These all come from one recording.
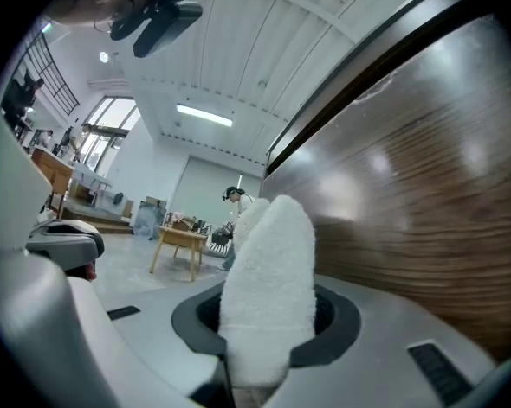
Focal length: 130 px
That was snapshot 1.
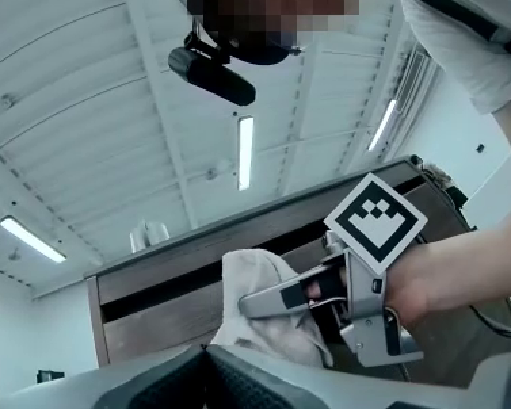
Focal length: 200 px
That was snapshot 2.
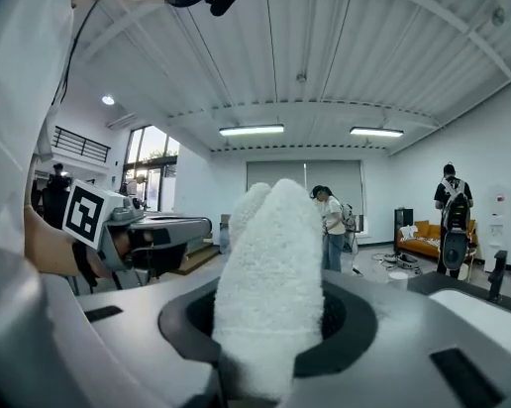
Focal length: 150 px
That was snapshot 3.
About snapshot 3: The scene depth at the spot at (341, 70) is 1.37 metres.
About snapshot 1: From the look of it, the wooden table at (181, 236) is 1.22 metres from the camera.
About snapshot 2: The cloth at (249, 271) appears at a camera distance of 0.23 metres.
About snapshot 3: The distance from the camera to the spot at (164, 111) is 2.38 metres.
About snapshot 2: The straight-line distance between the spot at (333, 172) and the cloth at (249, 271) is 5.51 metres.
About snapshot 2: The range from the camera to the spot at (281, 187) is 4.46 metres.
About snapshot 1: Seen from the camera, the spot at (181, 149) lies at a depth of 3.83 metres.
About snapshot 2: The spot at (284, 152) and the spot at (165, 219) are 2.51 metres apart.
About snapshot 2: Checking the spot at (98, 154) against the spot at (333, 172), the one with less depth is the spot at (98, 154).
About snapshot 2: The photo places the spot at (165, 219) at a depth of 3.49 metres.
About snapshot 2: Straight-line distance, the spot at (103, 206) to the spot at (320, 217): 3.20 metres.
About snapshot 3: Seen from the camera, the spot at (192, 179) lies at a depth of 4.78 metres.
